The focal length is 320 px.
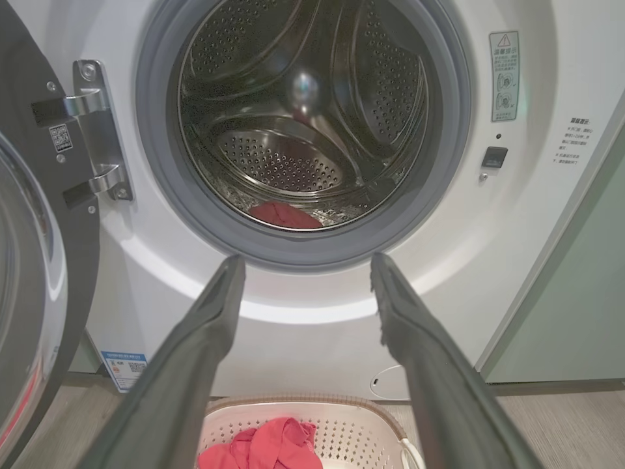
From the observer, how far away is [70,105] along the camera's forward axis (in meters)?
0.274

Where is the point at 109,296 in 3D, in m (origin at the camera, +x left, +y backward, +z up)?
(0.270, -0.428, -0.083)

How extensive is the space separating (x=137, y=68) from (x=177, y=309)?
29.8 cm

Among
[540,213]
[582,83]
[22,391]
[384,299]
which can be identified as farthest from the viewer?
[540,213]

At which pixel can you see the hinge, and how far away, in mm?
(97,130), 314 mm

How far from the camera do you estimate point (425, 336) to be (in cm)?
7.9

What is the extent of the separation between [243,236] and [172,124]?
0.497ft

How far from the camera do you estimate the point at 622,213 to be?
366 mm

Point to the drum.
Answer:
(305, 117)

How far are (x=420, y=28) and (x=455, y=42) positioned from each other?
0.035 metres

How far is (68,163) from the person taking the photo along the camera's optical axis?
10.94 inches

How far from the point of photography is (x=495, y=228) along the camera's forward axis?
1.220 feet

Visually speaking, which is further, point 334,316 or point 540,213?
point 334,316

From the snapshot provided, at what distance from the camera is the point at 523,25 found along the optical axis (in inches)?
10.53

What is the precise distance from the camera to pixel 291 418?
1.520ft

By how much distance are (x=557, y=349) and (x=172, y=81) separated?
2.196 feet

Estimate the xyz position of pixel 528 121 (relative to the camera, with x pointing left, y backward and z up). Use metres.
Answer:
(-0.220, -0.314, 0.115)

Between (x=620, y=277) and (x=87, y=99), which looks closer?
(x=87, y=99)

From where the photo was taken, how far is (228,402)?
0.446 metres
